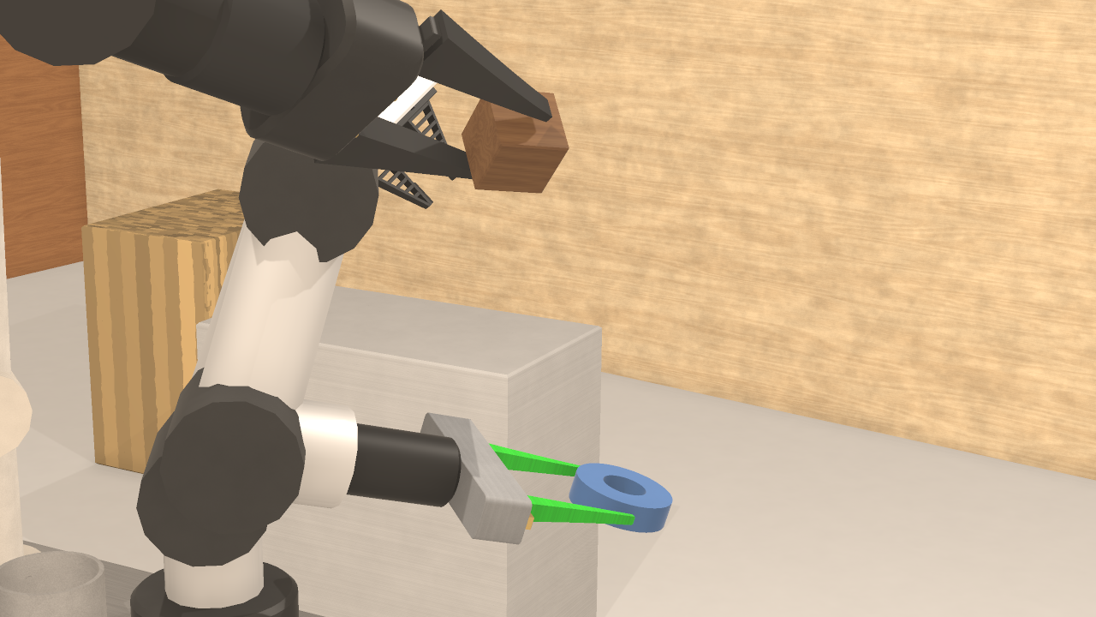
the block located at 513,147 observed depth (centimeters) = 100
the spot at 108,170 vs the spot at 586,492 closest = spot at 586,492
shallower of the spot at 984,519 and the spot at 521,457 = spot at 521,457
